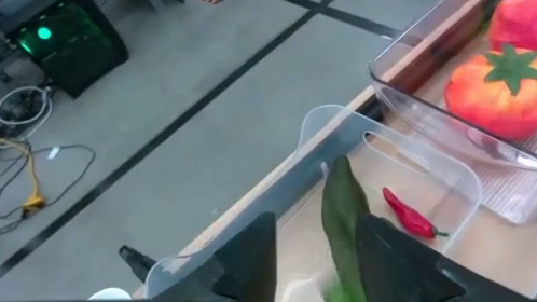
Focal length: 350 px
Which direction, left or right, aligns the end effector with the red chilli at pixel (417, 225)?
right
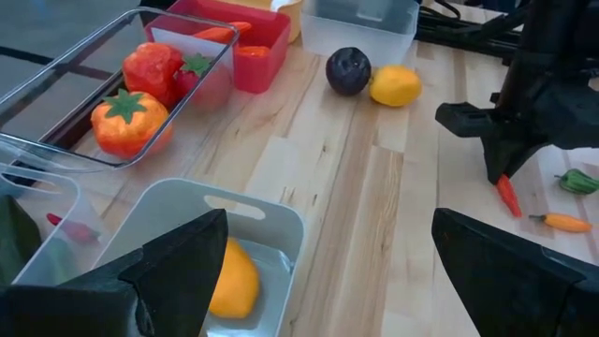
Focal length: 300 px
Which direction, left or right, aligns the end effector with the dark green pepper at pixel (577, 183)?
right
